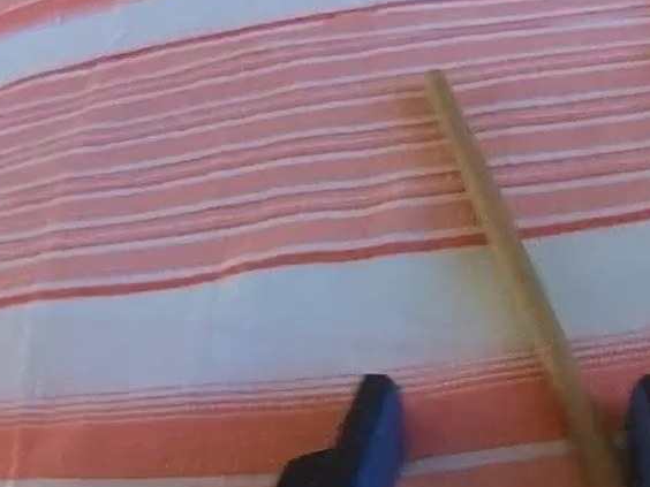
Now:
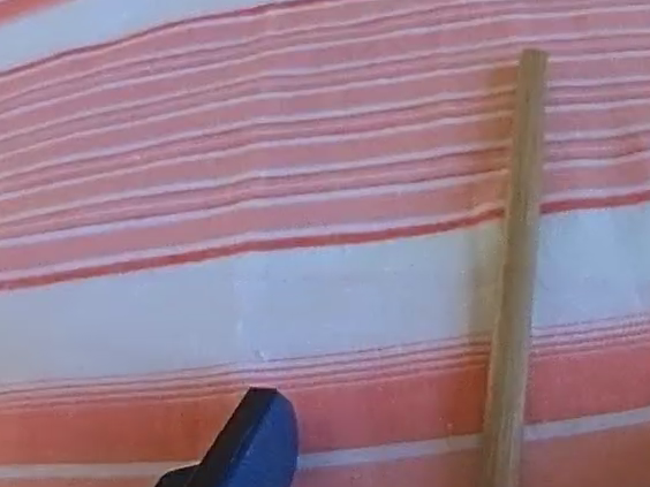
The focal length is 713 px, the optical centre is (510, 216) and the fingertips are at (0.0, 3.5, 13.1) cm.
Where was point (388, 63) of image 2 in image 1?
[185, 115]
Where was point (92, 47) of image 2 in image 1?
out of view
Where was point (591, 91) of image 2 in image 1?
[366, 136]
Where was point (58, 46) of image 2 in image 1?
out of view
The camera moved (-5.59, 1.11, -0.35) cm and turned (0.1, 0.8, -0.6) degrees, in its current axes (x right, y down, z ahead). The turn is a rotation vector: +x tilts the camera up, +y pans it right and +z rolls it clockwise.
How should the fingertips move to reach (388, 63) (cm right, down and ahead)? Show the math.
Same point in image 1: (185, 115)
Lens distortion: too large to triangulate
Depth by eye ≈ 17.0 cm
Right of the camera = (x − centre x) × depth / focal length = (388 − 510) × 17.0 / 713 = -2.9 cm
Down from the camera = (y − centre y) × depth / focal length = (63 − 216) × 17.0 / 713 = -3.6 cm
Offset = (right, down, depth) − fingertips = (-2.9, -3.6, 17.0) − (0.0, 3.5, 13.1) = (-2.9, -7.1, 3.9) cm
Would the fingertips close on that exact spot? no
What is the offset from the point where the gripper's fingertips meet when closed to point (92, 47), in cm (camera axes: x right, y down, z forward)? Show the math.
Same point in image 1: out of view, so can't triangulate
Depth by eye ≈ 17.9 cm
Right of the camera ≈ -12.2 cm
Down from the camera ≈ -5.0 cm
Offset = (right, down, depth) − fingertips = (-12.2, -5.0, 17.9) − (0.0, 3.5, 13.1) = (-12.2, -8.5, 4.8) cm
Would the fingertips close on that exact spot? no
